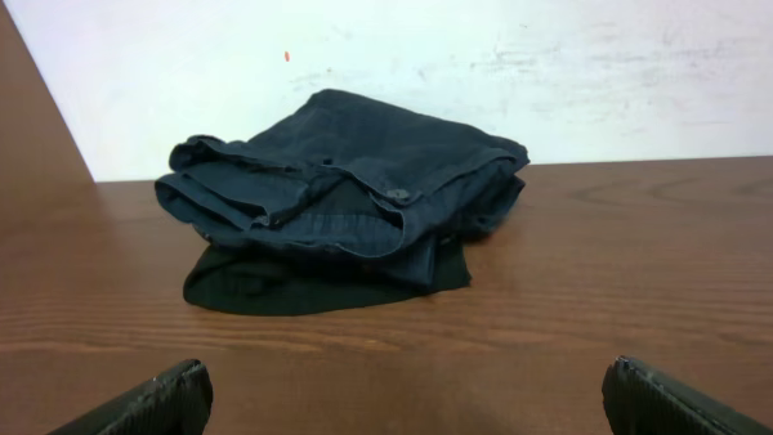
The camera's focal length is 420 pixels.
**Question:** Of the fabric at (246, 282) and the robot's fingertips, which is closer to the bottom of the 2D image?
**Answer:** the robot's fingertips

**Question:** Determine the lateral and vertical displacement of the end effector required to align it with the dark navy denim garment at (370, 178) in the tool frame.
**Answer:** left 1.2 inches, down 1.3 inches

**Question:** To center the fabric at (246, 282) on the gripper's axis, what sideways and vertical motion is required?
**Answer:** left 5.7 inches, down 5.2 inches

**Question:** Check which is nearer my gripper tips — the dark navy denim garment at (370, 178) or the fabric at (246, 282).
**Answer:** dark navy denim garment

